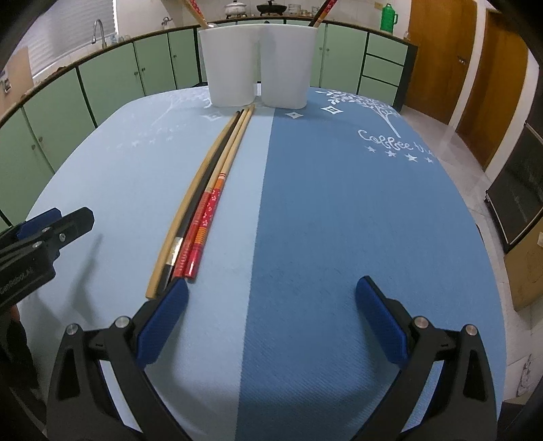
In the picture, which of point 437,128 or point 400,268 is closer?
point 400,268

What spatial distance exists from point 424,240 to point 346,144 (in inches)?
5.01

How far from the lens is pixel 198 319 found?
0.100m

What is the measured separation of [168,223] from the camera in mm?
139

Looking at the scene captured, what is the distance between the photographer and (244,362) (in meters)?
0.087

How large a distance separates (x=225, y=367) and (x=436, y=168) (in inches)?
11.33

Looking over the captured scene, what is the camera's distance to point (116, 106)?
983mm

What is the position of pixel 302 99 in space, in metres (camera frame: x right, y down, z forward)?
(0.041, -0.167, 0.247)

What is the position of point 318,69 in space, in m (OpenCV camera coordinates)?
(0.422, -1.403, 1.509)

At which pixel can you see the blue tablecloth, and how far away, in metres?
(339, 204), 0.151 metres

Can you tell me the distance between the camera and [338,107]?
26.8 centimetres

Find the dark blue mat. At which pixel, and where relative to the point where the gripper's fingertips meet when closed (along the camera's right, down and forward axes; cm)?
(339, 237), offset (4.4, -2.6, 0.4)

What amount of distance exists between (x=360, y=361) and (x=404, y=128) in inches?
12.42

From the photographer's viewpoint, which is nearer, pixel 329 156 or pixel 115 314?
pixel 115 314

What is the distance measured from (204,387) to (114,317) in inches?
2.86

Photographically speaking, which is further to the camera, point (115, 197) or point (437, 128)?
point (437, 128)

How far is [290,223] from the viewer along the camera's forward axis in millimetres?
140

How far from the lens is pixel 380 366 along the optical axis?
0.082 m

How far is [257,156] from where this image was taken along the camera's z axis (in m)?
0.185
